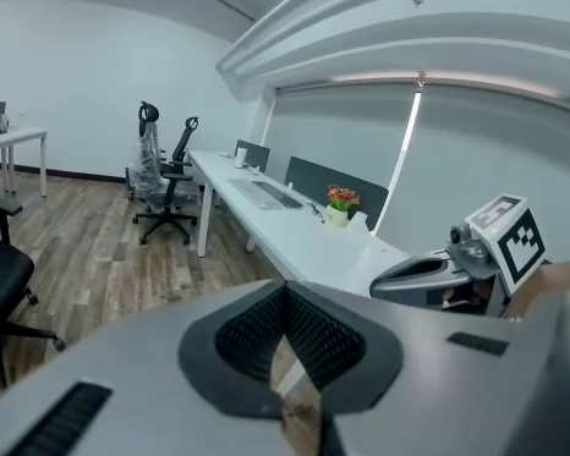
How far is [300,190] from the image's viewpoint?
4.205 ft

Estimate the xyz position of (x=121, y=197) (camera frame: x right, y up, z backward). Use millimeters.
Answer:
(-2014, 292, -1818)

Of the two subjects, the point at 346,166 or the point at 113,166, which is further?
the point at 113,166

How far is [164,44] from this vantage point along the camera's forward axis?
1.408m

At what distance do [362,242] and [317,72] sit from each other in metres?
1.511

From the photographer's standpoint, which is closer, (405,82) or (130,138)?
(405,82)

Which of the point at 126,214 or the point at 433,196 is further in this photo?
the point at 126,214

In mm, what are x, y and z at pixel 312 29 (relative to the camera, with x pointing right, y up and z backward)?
(243, 1634, -996)

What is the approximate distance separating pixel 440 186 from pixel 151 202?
203.2 centimetres

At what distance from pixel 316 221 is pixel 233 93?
2621mm

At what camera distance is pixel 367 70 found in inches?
38.39

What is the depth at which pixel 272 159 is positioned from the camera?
2086 mm

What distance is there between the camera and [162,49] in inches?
56.40

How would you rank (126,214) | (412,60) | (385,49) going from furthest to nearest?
(126,214) > (385,49) > (412,60)

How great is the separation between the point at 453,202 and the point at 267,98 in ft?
7.248

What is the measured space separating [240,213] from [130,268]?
1051 millimetres

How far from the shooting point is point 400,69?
806 millimetres

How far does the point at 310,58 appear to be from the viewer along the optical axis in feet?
4.130

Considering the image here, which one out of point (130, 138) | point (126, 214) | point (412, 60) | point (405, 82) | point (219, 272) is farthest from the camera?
point (130, 138)

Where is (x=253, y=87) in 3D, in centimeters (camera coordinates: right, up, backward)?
(-43.3, 190.0, -204.0)

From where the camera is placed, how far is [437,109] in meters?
0.762

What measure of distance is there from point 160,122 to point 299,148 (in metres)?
1.965

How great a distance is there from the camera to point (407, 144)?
37.32 inches
